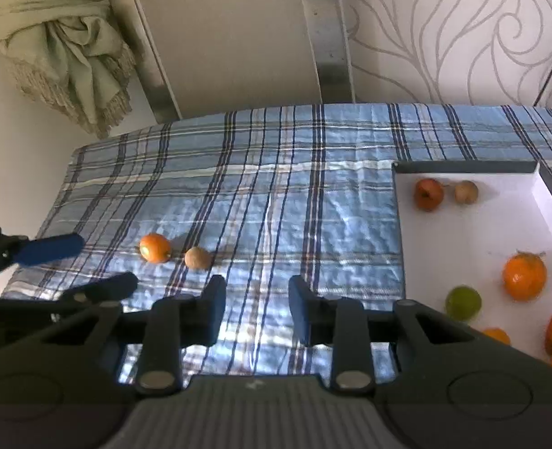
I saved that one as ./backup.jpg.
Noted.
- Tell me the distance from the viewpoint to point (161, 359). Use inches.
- 2.5 inches
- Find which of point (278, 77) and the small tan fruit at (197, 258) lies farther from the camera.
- point (278, 77)
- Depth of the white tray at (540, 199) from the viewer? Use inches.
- 10.5 inches
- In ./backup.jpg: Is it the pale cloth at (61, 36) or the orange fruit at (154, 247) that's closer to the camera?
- the orange fruit
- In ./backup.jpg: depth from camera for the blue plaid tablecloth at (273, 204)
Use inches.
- 14.6 inches
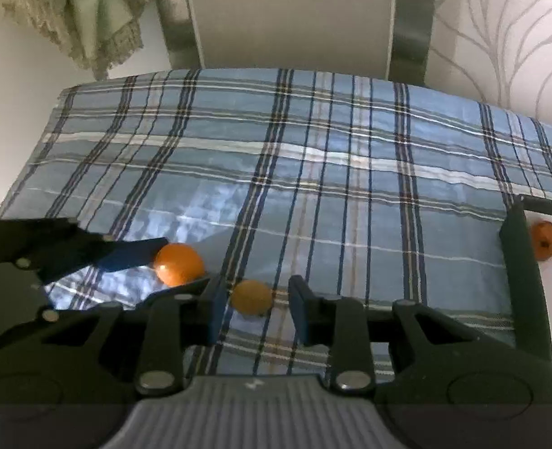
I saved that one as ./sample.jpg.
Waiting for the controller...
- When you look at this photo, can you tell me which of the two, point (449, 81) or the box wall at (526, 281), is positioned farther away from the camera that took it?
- point (449, 81)
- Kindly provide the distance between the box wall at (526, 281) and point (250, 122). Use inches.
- 11.4 inches
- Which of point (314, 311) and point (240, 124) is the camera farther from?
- point (240, 124)
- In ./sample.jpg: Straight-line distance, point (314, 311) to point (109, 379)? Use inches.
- 2.4 inches
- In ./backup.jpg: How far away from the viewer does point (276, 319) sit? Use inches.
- 10.5 inches
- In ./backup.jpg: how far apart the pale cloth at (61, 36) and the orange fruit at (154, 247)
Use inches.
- 17.0 inches
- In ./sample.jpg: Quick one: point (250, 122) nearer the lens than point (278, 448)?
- no
